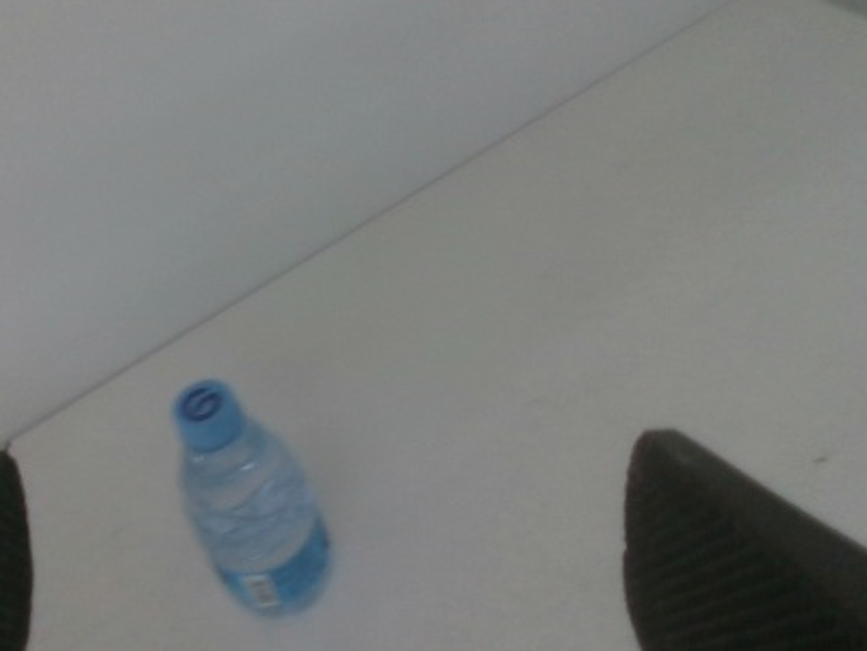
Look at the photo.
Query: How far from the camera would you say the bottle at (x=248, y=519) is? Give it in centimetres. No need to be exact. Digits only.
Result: 49
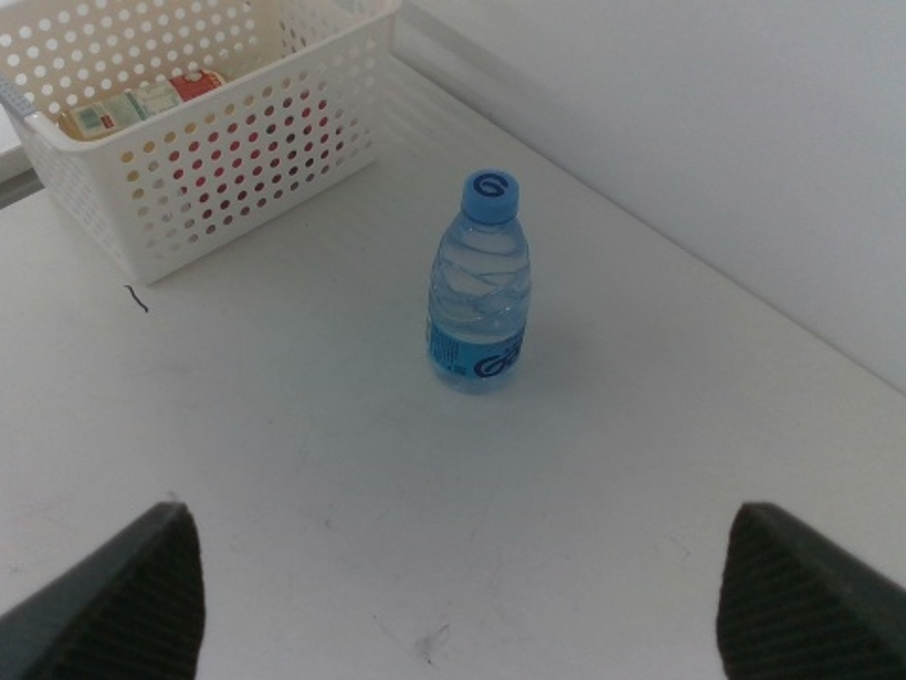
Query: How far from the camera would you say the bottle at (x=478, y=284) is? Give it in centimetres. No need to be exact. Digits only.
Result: 50
